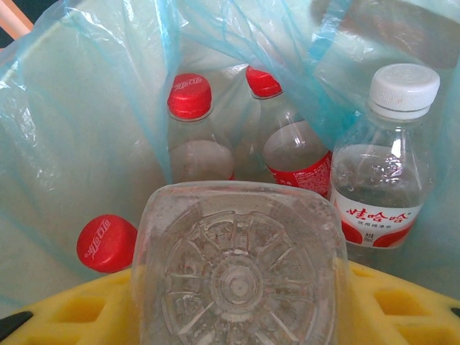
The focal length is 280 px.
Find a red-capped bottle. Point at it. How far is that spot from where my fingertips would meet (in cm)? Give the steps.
Where the fingertips would meet: pixel (236, 280), depth ≈ 9.3 cm
Red-capped bottle: pixel (296, 156), depth ≈ 22.7 cm
Forward = object depth − fingertip depth = 22.7 − 9.3 = 13.4 cm
Right of the fingertips ≈ 5.1 cm
Down from the fingertips ≈ -5.0 cm
Straight-line distance = √(forward² + right² + down²) = √(13.4² + 5.1² + (-5.0)²) = 15.2 cm
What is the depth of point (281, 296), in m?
0.07
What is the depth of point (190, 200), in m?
0.08
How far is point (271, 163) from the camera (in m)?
0.24
